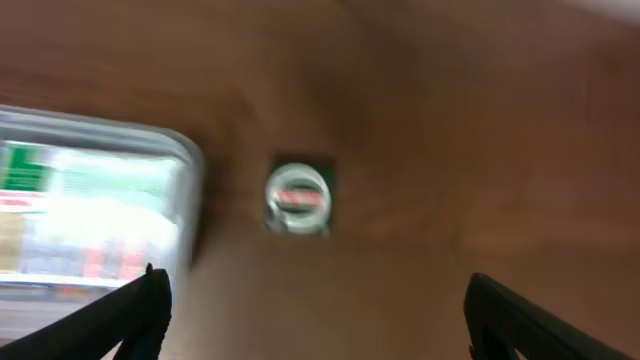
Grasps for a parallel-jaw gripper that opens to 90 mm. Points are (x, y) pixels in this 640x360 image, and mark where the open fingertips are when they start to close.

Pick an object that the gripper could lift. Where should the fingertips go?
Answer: [[285, 157], [312, 241]]

